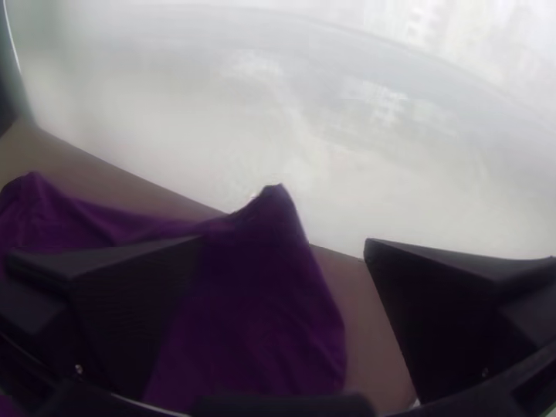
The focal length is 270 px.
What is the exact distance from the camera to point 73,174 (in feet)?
1.13

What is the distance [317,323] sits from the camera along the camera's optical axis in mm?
263

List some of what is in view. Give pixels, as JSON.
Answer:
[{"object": "shirt", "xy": [273, 209]}]

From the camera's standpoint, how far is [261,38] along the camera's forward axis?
0.35m

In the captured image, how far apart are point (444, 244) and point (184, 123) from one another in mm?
483

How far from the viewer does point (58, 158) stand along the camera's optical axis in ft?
1.17

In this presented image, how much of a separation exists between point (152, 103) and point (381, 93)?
1.412 feet

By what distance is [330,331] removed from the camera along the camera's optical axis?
25.9 cm

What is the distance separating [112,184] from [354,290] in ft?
1.19

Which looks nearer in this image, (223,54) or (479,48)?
(479,48)

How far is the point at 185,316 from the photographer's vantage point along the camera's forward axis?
9.64 inches

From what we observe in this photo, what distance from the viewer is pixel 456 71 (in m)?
0.28

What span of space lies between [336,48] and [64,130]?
2.512 feet

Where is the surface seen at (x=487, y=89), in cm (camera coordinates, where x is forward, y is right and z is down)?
(27.5, 31.8, -16.9)

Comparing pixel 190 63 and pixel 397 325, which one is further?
pixel 190 63

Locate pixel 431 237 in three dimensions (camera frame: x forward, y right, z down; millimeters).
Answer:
(342, 223, 48)

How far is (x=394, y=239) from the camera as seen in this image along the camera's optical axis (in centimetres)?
33.6

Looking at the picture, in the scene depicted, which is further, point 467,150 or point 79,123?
point 79,123
